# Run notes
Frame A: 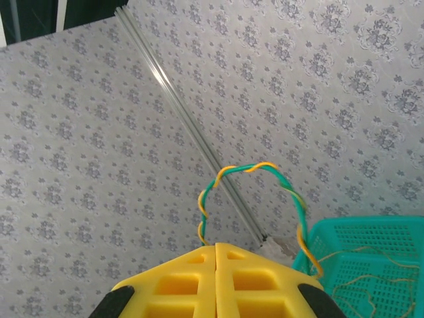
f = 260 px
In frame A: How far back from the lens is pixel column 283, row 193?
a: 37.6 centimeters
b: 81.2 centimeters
b: 81.2 centimeters

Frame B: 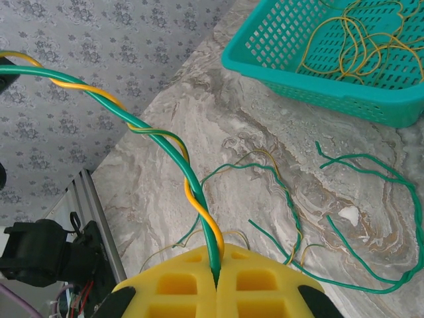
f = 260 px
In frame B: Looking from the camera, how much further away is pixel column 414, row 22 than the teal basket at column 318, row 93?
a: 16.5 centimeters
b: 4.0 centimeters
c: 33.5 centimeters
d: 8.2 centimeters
d: 8.2 centimeters

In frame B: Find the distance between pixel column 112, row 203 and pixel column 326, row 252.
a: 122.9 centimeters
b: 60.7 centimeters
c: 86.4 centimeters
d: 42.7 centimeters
d: 42.7 centimeters

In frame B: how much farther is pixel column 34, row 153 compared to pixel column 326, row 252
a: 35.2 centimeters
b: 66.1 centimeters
a: 35.2 centimeters

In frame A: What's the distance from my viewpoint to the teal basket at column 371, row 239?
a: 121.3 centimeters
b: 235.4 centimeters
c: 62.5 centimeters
c: 62.5 centimeters

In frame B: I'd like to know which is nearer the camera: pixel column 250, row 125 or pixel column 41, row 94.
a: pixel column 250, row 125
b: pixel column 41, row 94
a: pixel column 250, row 125

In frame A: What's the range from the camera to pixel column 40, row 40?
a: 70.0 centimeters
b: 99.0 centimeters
a: 70.0 centimeters

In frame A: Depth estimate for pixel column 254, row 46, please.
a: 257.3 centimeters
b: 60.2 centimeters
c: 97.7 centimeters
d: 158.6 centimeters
b: 60.2 centimeters

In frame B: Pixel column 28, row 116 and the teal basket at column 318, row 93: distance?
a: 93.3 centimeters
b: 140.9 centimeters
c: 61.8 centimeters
c: 61.8 centimeters

